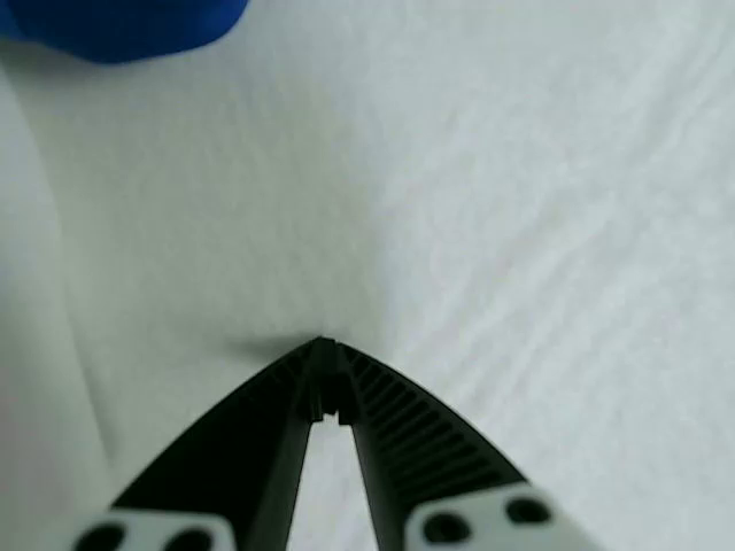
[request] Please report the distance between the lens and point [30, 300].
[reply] 12.2cm.
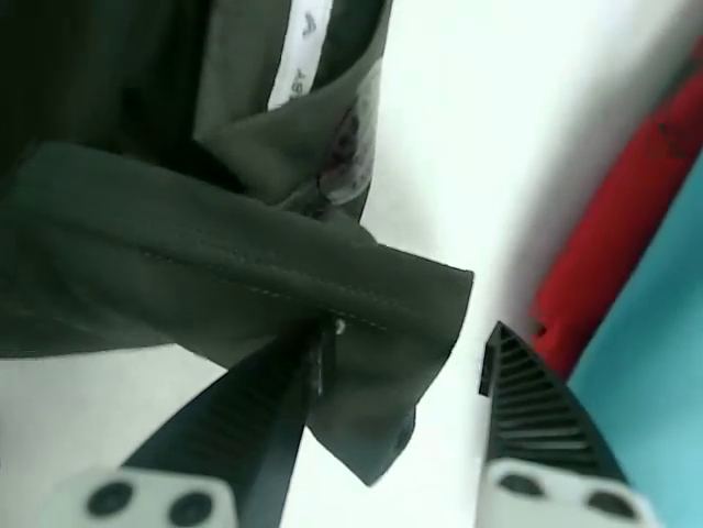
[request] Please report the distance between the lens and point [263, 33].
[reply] 12.2cm.
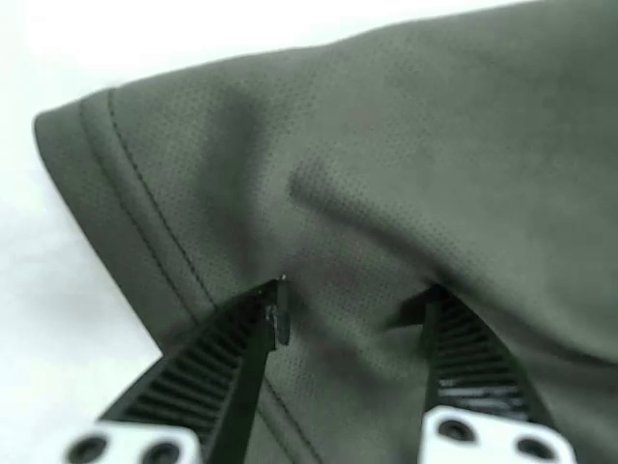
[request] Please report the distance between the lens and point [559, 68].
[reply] 11.4cm.
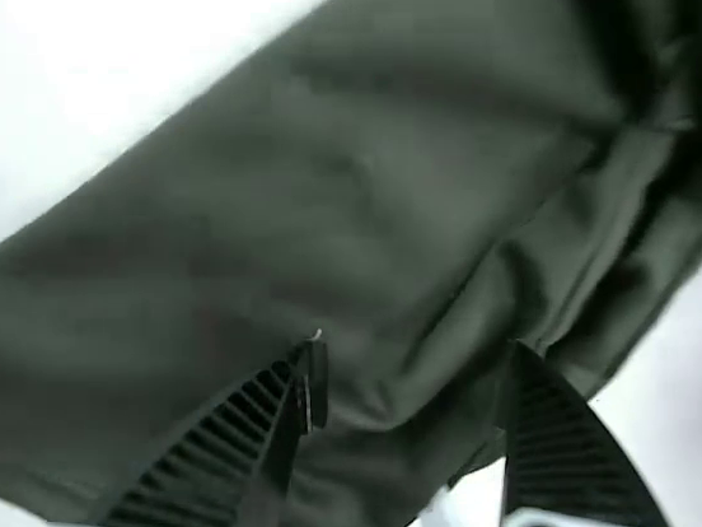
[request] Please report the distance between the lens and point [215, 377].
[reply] 15.8cm.
